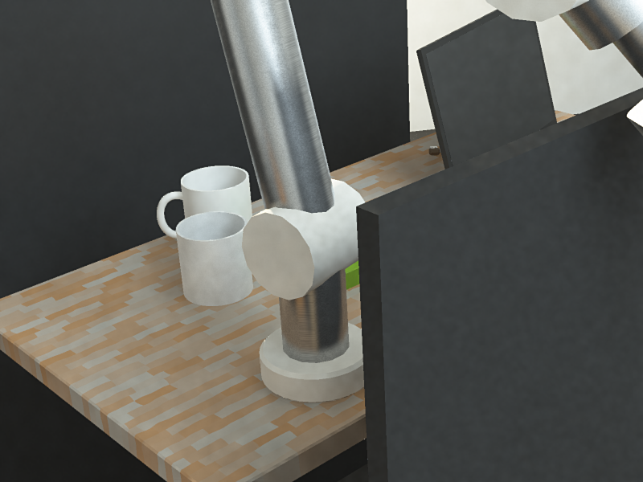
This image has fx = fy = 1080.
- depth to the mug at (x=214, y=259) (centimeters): 128.1
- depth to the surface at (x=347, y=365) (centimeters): 110.3
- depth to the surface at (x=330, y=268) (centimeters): 105.5
